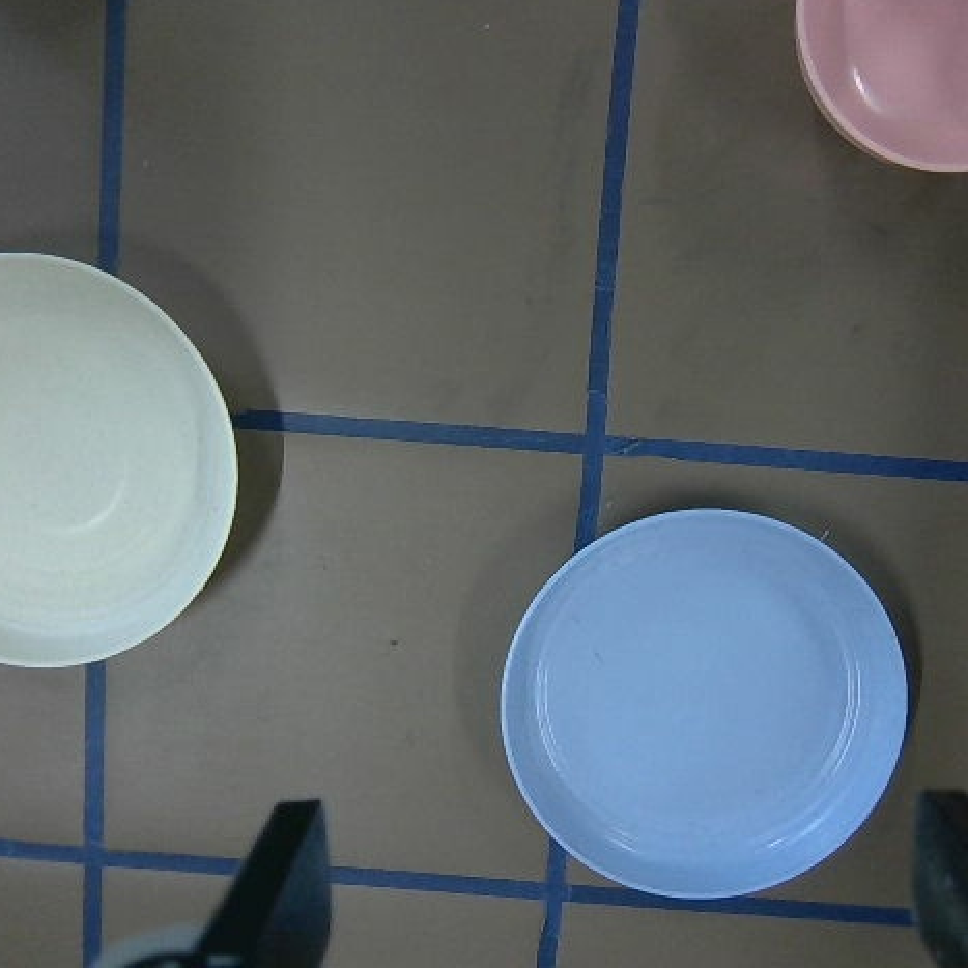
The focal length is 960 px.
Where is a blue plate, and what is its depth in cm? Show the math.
Pixel: (705, 703)
Edge pixels: (509, 655), (901, 753)
Apparent size = sqrt((901 - 509)**2 + (753 - 655)**2) = 404 px
Real size ~ 20.2 cm
Depth = focal length * real size / apparent size = 960 * 20.2 / 404 = 48.0 cm
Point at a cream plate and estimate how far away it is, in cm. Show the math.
Pixel: (48, 457)
Edge pixels: (57, 258), (57, 666)
Apparent size = 666 - 258 = 408 px
Real size ~ 19.8 cm
Depth = focal length * real size / apparent size = 960 * 19.8 / 408 = 46.6 cm
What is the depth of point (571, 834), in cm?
49.4
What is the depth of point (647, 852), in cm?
50.0
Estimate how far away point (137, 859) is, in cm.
51.2
